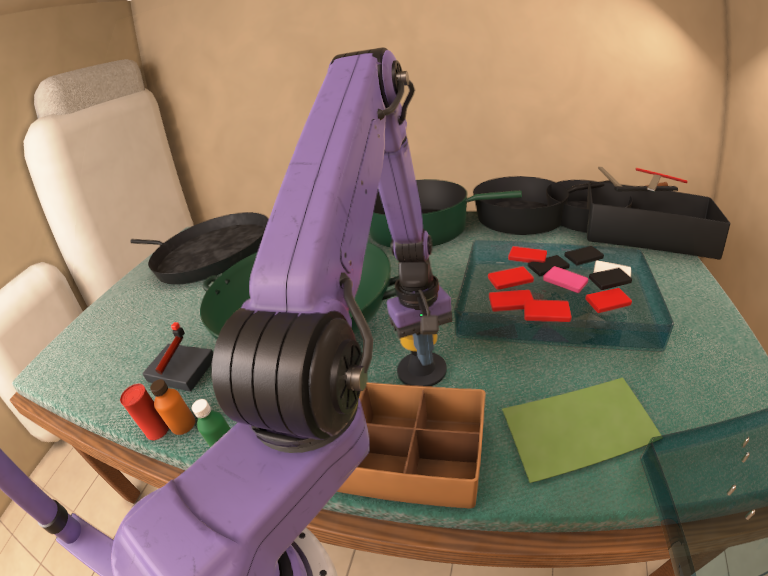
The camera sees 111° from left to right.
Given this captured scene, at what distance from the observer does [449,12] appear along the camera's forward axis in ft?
5.270

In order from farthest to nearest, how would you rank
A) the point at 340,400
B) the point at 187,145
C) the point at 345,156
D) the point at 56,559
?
the point at 187,145
the point at 56,559
the point at 345,156
the point at 340,400

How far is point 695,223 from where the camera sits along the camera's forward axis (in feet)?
3.047

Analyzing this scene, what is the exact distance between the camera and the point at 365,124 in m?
0.301

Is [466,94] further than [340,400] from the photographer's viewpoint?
Yes

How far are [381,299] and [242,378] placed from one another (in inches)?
23.50

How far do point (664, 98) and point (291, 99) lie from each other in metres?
2.055

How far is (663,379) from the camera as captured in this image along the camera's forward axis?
2.097 feet

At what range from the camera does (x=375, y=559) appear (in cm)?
106.1

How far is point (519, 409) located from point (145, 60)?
9.519 feet

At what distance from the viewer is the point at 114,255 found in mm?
1832

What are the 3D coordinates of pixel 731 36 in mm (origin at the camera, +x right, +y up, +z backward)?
(1798, 1301, -1175)

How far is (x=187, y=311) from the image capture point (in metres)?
1.108

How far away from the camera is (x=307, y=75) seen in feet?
6.370

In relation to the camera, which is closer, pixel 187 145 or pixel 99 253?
pixel 99 253

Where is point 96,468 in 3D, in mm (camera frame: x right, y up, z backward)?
(-1089, -684, -1112)

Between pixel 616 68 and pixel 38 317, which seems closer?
pixel 38 317

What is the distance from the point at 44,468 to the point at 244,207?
2.055m

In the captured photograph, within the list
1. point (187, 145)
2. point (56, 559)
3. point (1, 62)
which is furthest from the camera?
point (187, 145)

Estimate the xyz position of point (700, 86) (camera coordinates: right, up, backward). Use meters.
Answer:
(1.674, 1.065, -1.424)

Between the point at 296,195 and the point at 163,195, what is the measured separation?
2392mm

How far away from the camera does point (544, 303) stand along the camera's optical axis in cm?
75.5

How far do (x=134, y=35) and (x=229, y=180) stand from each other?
4.254 feet
